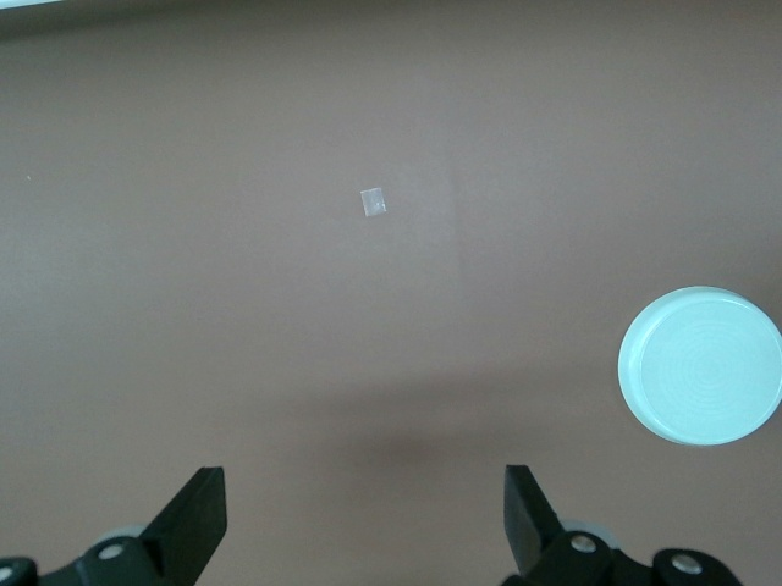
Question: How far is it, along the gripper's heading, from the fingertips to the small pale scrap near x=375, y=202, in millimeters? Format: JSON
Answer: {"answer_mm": 388}

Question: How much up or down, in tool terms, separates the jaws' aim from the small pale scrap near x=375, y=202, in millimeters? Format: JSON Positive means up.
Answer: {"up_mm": 138}

